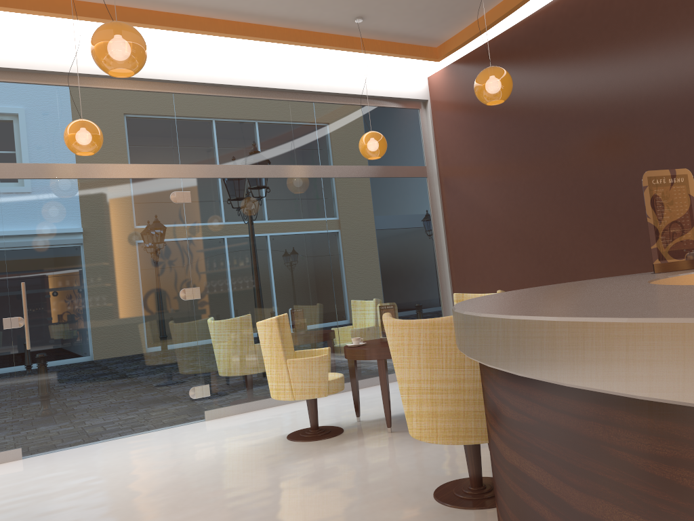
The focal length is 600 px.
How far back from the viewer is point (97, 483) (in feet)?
14.0

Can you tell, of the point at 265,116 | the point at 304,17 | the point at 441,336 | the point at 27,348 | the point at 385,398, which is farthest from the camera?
the point at 265,116

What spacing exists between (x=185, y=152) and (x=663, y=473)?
6.04 m

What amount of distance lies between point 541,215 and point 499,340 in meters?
5.61

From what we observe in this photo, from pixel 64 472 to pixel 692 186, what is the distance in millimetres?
4657

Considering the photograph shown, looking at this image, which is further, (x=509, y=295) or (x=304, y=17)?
(x=304, y=17)

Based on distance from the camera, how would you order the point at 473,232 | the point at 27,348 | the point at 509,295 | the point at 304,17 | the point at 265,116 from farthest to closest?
the point at 473,232, the point at 265,116, the point at 304,17, the point at 27,348, the point at 509,295

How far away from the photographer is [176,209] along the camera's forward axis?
617cm

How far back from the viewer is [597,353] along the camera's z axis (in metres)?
0.80

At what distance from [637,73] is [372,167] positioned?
315 cm

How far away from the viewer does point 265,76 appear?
264 inches

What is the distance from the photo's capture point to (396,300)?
739 cm

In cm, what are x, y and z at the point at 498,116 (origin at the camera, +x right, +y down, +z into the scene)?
(171, -163, 679)

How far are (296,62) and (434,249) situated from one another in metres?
2.86

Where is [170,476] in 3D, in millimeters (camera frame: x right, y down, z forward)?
(-1243, 1519, 4231)

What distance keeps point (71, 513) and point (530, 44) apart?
5.86 m

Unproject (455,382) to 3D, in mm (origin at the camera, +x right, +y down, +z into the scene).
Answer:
(530, 599, 2944)

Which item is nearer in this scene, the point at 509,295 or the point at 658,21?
the point at 509,295

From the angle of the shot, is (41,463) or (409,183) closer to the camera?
(41,463)

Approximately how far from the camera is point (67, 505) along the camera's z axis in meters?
3.83

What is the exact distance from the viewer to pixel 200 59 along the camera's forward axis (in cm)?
635

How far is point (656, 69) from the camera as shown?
4977 mm

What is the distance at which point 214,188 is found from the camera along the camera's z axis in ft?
20.9
